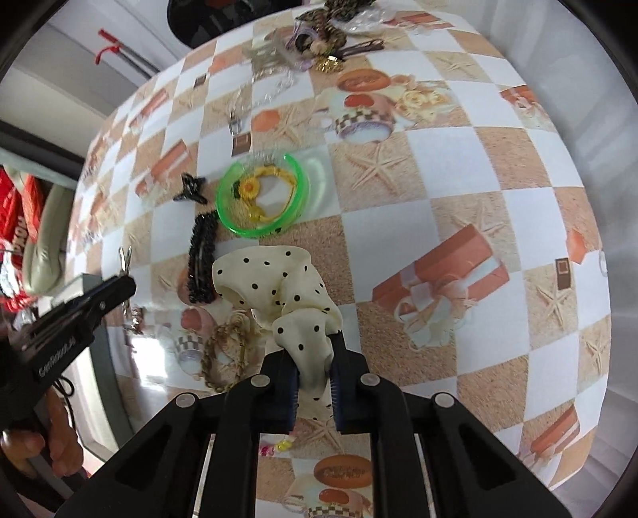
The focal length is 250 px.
(1) Depth of the spot at (141, 237) from the viewer (inches)? Return JSON.
Solution: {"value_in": 9.0}
(2) From this vantage point, how far off is the spot at (154, 281) (inches)? Return JSON.
Solution: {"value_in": 8.5}
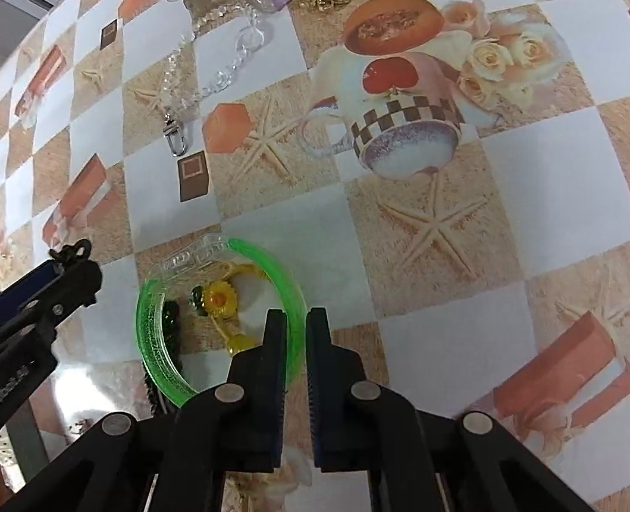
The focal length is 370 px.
(3) Depth of the spot at (22, 297) from the viewer (inches)? Return JSON.
Solution: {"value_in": 6.3}
(4) From this vantage point, how far off is the spot at (333, 374) (inches)? Return JSON.
Solution: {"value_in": 3.2}
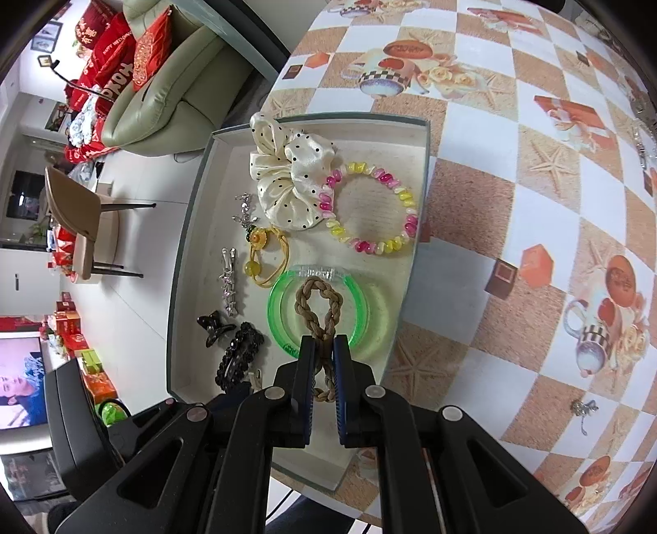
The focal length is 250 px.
(5) Depth of the spot at (224, 383) from the viewer (inches)? Return JSON.
Solution: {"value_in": 8.7}
(6) From this vantage point, how far off is the spot at (446, 157) (inches)? Return JSON.
Solution: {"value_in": 6.4}
